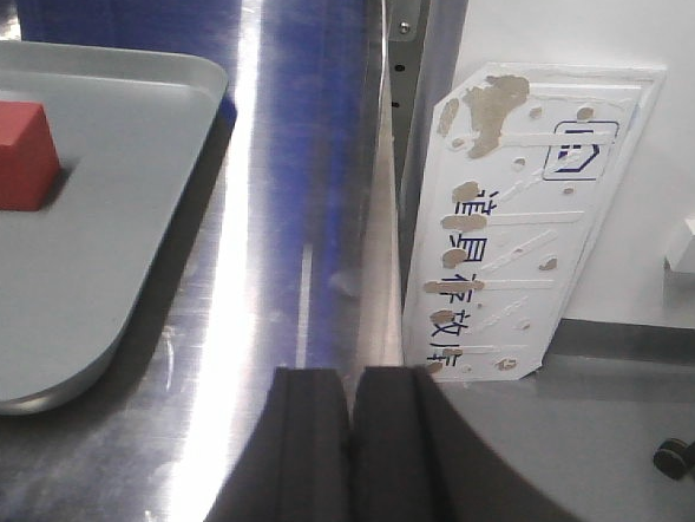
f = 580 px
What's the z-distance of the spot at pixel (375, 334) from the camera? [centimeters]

23.3

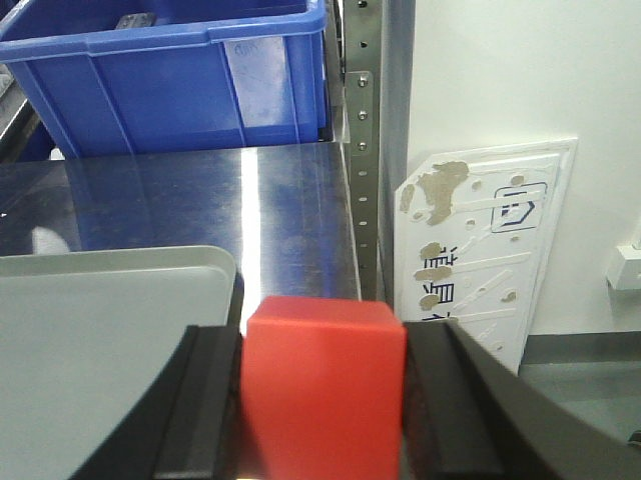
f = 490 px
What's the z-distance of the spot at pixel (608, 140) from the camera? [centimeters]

83.4

